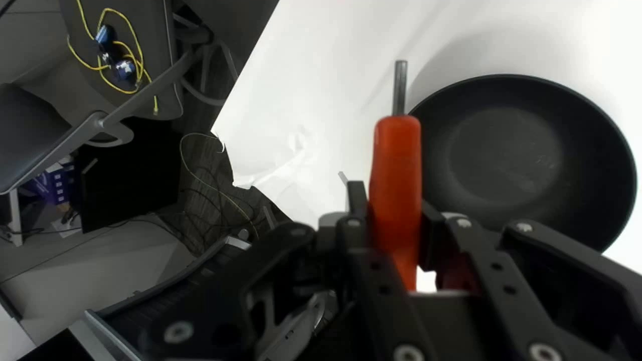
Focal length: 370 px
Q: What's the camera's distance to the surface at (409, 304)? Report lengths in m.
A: 0.080 m
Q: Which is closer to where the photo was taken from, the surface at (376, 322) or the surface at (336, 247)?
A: The surface at (376, 322)
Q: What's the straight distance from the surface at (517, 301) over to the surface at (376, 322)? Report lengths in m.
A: 0.033 m
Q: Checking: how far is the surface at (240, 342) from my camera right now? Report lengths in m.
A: 0.078 m
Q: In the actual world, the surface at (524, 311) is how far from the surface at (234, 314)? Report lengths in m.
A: 0.063 m
